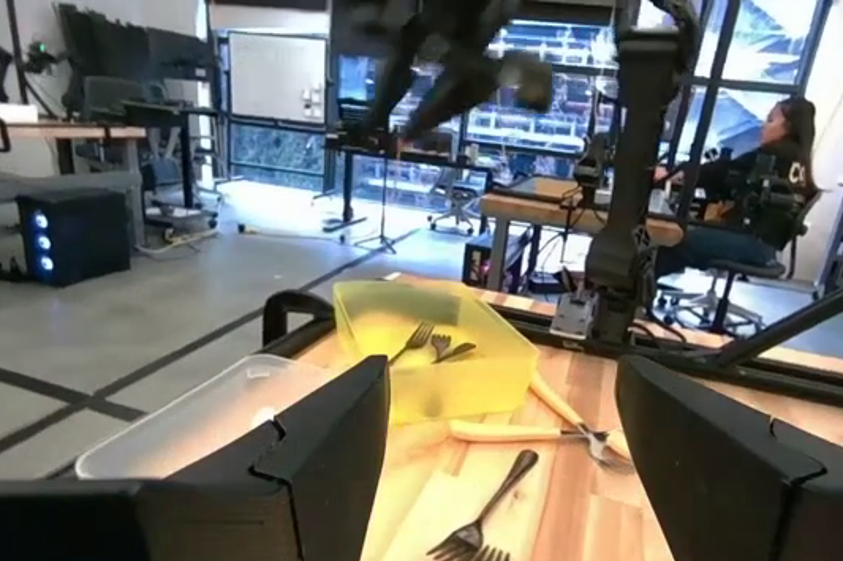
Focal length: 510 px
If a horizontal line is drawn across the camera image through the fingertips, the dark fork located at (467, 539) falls below it.
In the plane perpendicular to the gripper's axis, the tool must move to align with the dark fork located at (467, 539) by 3 millimeters to the left and 240 millimeters down.
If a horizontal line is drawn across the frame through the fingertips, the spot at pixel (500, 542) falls below it.
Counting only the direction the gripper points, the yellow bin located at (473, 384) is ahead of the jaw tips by 360 millimeters.
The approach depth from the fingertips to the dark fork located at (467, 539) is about 188 millimeters.
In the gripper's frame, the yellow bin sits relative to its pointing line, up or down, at 213 millimeters down.
